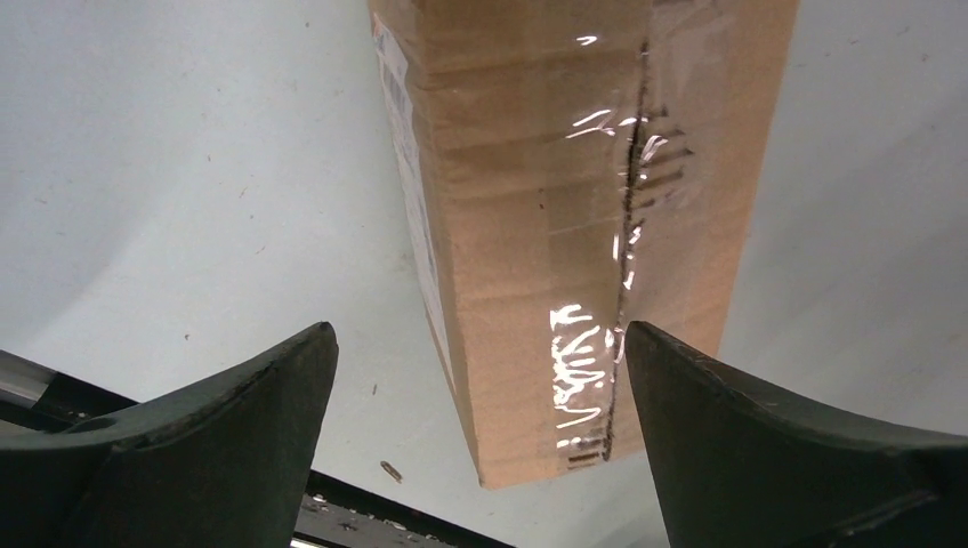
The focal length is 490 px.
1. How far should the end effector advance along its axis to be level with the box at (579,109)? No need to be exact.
Around 22 millimeters
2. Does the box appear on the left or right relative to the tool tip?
Right
